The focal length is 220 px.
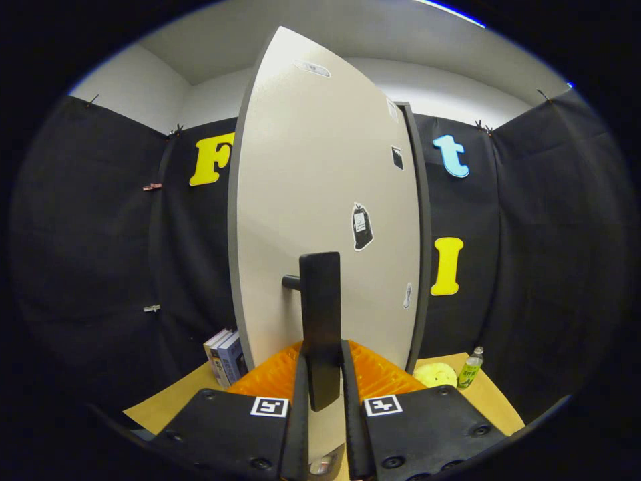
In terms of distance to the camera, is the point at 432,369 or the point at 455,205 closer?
the point at 432,369

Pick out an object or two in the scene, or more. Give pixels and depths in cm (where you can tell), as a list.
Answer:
- table (168,401)
- green bottle (469,368): 45.6 cm

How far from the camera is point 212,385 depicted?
55.5cm

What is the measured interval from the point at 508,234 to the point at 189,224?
5.293ft

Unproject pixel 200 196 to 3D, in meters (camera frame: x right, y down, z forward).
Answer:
(-0.562, -0.240, 0.901)

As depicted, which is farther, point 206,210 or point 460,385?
point 206,210

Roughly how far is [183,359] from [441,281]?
1437 mm

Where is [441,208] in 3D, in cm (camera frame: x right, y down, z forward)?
(58.9, -18.5, 95.2)

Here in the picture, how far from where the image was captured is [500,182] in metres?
0.89

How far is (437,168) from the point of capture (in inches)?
36.99

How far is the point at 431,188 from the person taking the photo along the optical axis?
0.95m

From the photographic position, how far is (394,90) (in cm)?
98.4

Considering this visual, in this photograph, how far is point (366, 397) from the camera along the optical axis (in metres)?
0.07

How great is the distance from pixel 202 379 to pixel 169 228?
0.79 metres

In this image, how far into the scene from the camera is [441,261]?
3.150 feet

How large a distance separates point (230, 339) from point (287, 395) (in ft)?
2.13

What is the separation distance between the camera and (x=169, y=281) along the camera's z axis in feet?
2.82
